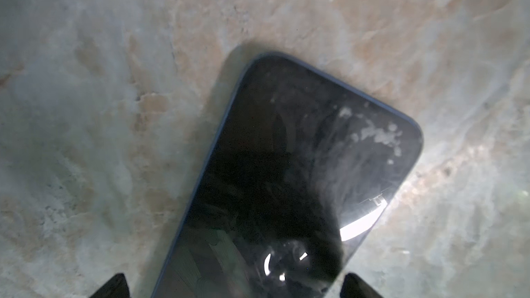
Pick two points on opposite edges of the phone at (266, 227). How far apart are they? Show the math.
True span ~ 7.0 cm
Opposite edges: (194, 191), (343, 266)
Apparent span = sqrt((343 - 194)**2 + (266 - 191)**2) = 167 px
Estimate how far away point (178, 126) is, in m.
0.10
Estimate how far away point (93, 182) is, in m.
0.10
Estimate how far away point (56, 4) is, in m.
0.09
